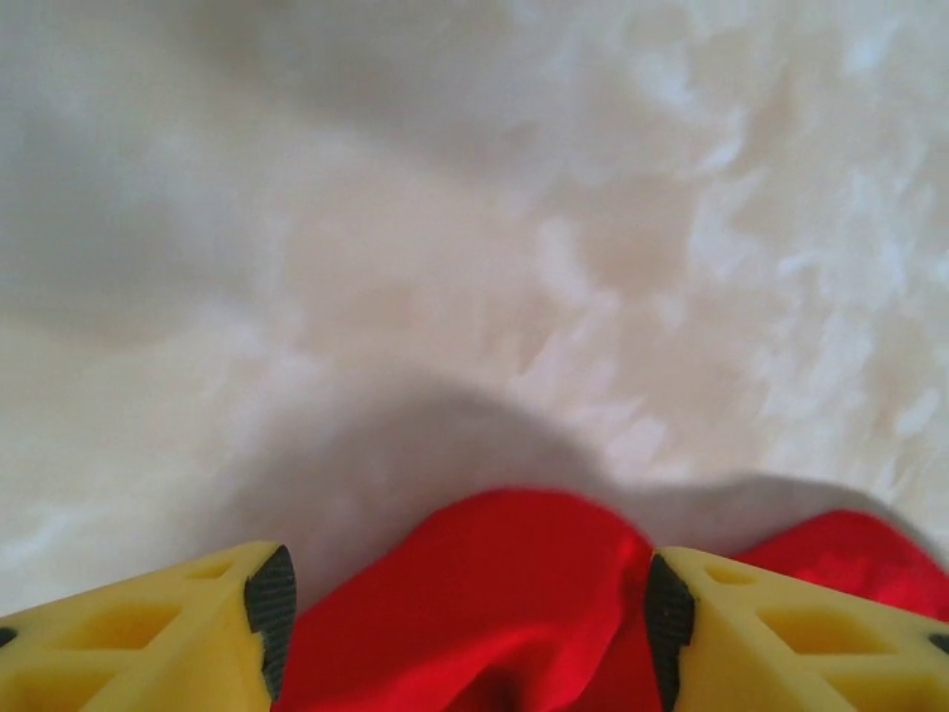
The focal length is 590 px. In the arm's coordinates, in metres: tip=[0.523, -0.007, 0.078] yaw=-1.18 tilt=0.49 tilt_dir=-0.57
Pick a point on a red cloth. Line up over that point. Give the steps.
Red cloth: pixel (506, 607)
Going straight down, the gripper lands at: (374, 457)
Gap right in the image: about 0.020 m
Gap up in the image: about -0.025 m
Image right, in the arm's axes = (cos(yaw), sin(yaw)) = (cos(-1.18), sin(-1.18)) = (0.381, -0.925)
Image up, in the arm's axes = (-sin(yaw), cos(yaw)) = (0.925, 0.381)
Move = gap right * image right + gap up * image up = 0.020 * (0.381, -0.925) + (-0.025) * (0.925, 0.381) = (-0.016, -0.028) m
Target = tip + move = (0.523, -0.007) + (-0.016, -0.028) = (0.507, -0.035) m
Distance to move = sqrt((-0.016)^2 + (-0.028)^2) = 0.032 m
Lined up before the move (within 0.02 m)? 0.032 >= 0.02, so no
